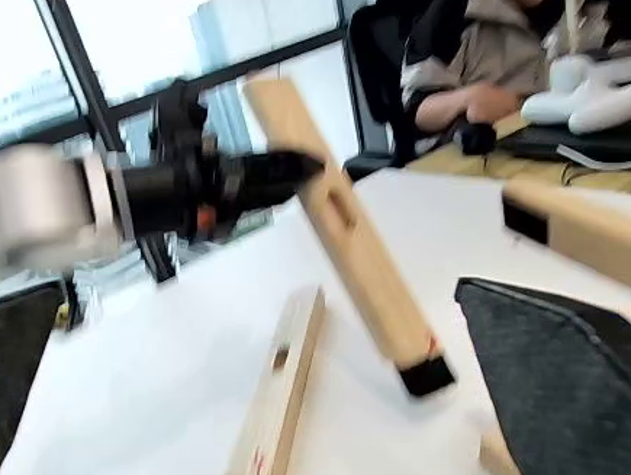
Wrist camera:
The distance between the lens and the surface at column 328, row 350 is 381mm.
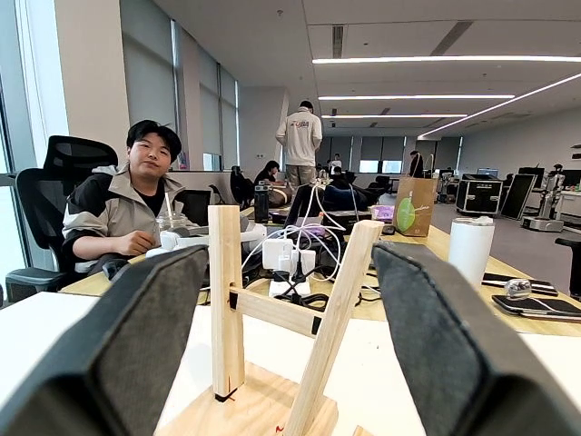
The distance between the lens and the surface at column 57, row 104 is 1342mm.
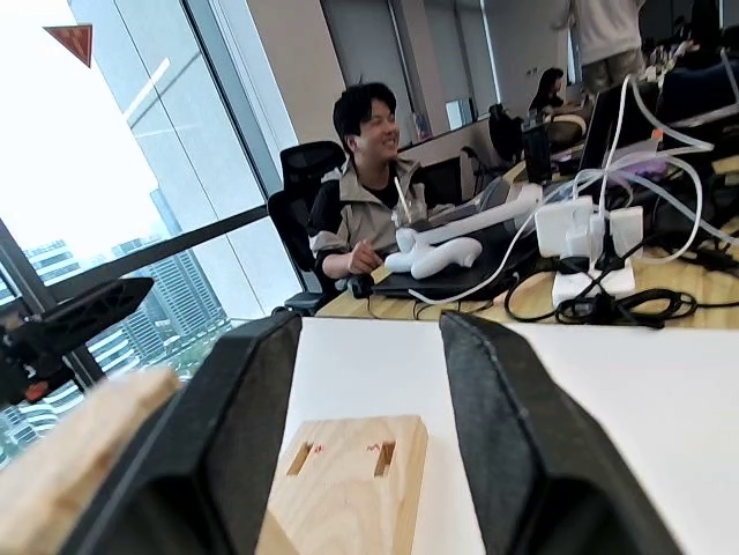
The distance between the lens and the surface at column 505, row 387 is 61mm.
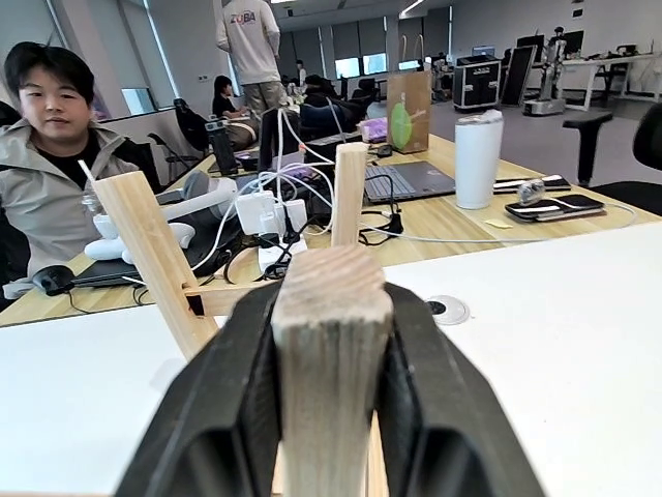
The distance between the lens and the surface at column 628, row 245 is 433mm.
